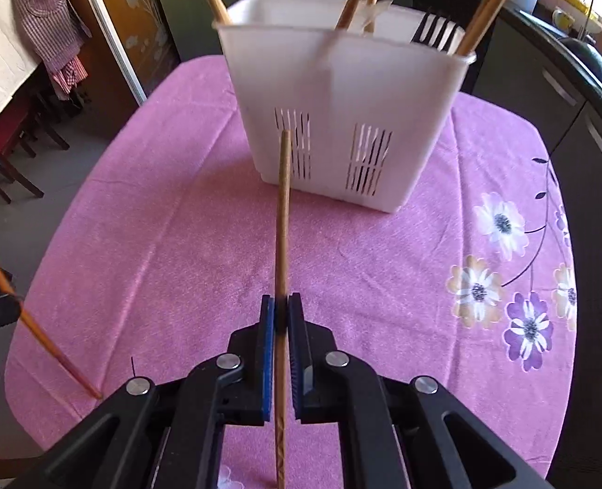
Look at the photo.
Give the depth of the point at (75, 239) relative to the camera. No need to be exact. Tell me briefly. The range from the camera to the point at (75, 239) is 24 centimetres.
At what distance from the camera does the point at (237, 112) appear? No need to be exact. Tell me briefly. Along the camera's viewing axis, the point at (237, 112) is 31 centimetres out.
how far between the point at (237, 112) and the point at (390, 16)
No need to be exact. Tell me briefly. Measured in 3D, the distance from the point at (237, 112) to the point at (390, 16) is 22 centimetres.
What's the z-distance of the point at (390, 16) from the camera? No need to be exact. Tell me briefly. From the viewpoint of this photo, the point at (390, 16) is 14 centimetres away.
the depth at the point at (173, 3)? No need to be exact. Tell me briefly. The point at (173, 3) sits 103 centimetres from the camera.
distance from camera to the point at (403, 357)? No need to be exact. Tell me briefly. From where the picture was taken, the point at (403, 357) is about 20 centimetres away.
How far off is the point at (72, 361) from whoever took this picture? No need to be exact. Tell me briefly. The point at (72, 361) is at a depth of 19 centimetres.
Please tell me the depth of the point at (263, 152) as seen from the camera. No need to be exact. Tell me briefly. The z-distance from the camera to the point at (263, 152) is 22 centimetres.
